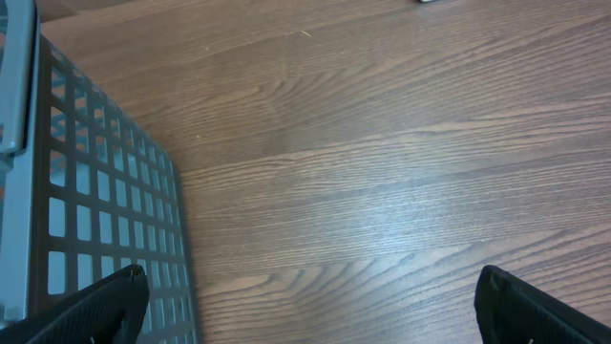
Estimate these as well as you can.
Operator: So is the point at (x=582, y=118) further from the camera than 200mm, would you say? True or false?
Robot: True
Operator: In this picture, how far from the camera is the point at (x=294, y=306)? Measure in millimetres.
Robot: Maybe 385mm.
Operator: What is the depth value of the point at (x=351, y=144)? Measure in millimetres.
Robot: 437mm from the camera.
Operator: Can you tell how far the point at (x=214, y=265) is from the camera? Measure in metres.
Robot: Roughly 0.414m.
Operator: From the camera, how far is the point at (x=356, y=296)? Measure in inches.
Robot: Around 14.8in.
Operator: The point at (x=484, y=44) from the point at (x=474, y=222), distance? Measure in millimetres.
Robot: They're about 266mm apart.
